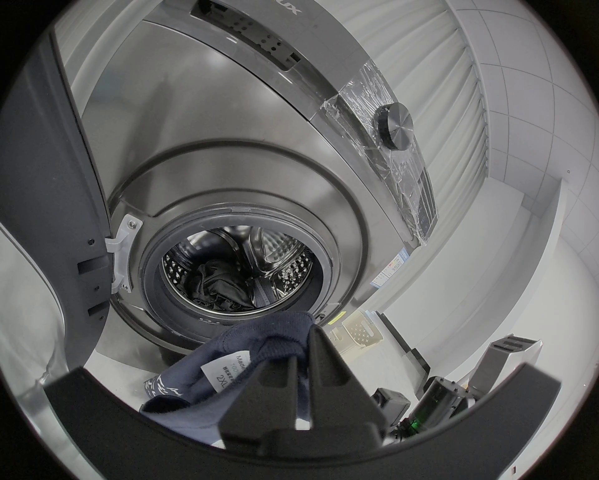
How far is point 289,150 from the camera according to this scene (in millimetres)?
147

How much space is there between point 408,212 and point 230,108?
0.290 m

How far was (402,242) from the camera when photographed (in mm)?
297

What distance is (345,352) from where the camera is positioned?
588 millimetres

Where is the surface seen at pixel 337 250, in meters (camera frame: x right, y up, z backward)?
(0.061, -0.018, -0.258)

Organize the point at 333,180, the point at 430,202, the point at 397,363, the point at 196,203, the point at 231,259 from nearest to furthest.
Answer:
1. the point at 196,203
2. the point at 333,180
3. the point at 430,202
4. the point at 231,259
5. the point at 397,363

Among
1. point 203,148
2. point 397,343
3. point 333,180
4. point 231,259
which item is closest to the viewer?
point 203,148

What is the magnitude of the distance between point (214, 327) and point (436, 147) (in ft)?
5.218

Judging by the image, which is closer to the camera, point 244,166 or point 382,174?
point 244,166

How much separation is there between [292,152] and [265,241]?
42.2 centimetres

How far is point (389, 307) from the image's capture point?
84.87 inches

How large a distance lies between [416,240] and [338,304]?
0.758 feet

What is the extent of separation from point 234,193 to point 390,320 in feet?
8.865

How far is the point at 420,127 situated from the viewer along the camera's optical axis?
743 mm

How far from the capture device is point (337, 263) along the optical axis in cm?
27.4

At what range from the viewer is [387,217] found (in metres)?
0.238

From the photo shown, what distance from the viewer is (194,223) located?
15.3 centimetres

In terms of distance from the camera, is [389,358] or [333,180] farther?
[389,358]

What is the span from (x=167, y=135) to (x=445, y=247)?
285.8 centimetres

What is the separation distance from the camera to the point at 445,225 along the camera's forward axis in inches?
60.99

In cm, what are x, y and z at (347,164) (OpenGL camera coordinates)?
(5.4, 8.5, -16.9)

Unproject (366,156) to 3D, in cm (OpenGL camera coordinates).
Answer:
(7.8, 9.7, -16.8)
